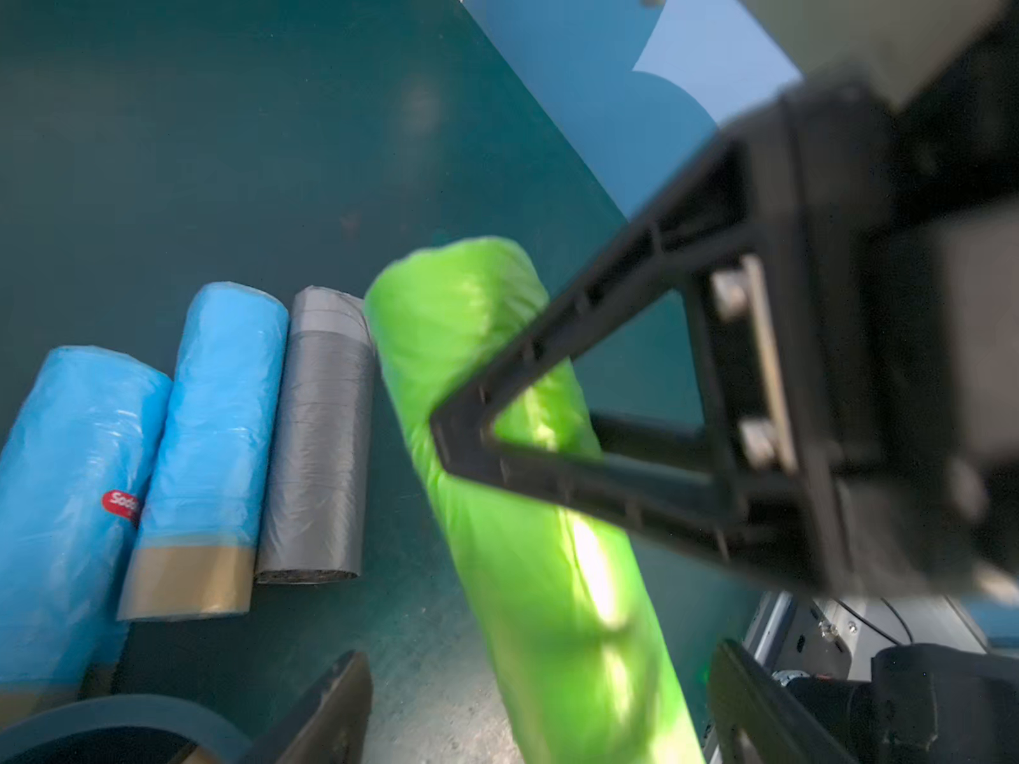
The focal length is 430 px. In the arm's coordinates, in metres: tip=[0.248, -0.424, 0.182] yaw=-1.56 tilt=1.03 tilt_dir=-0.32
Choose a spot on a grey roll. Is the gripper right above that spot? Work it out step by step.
Grey roll: at (323, 450)
Going straight down, the gripper lands at: (386, 649)
Offset right in the image ≈ -0.050 m
Offset up in the image ≈ 0.083 m
Image right, in the arm's axes = (cos(yaw), sin(yaw)) = (cos(-1.56), sin(-1.56)) = (0.011, -1.000)
Image up, in the arm's axes = (-sin(yaw), cos(yaw)) = (1.000, 0.011)
Move = offset right · image right + offset up · image up = -0.050 · (0.011, -1.000) + 0.083 · (1.000, 0.011) = (0.082, 0.051) m
Target = tip + move = (0.248, -0.424) + (0.082, 0.051) = (0.330, -0.373) m
Length of the move = √(0.082² + 0.051²) = 0.097 m
Lined up (within 0.02 m)? 0.097 ≥ 0.02, so no
